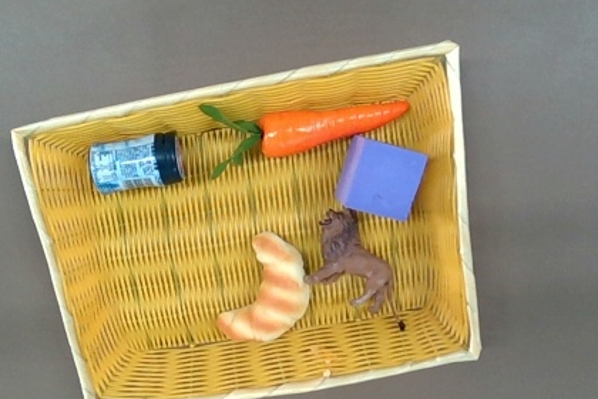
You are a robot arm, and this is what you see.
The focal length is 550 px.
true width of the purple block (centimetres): 6.8
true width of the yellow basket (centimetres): 38.3
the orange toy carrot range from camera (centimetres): 50.0
